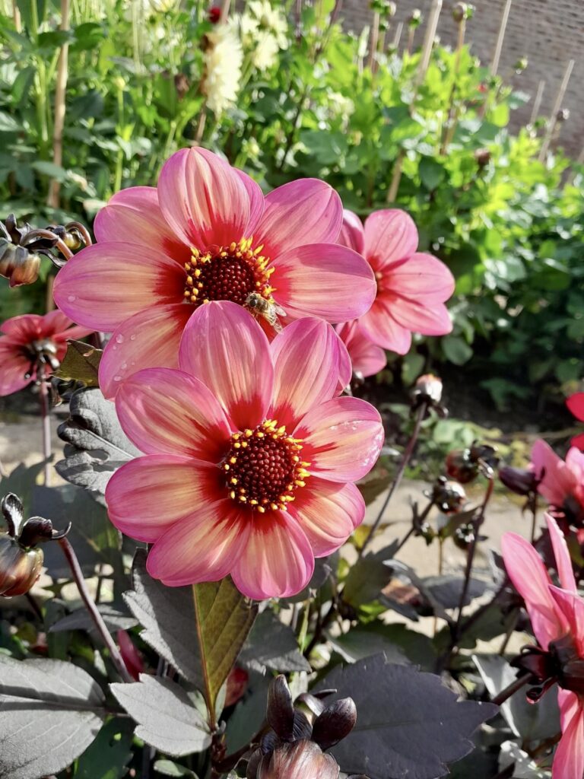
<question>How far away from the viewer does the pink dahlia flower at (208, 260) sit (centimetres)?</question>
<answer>29.1</answer>
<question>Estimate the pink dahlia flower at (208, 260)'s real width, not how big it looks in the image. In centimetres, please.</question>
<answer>8.4</answer>
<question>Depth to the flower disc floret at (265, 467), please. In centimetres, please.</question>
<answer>27.8</answer>
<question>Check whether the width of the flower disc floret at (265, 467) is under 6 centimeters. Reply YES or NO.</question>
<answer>YES</answer>
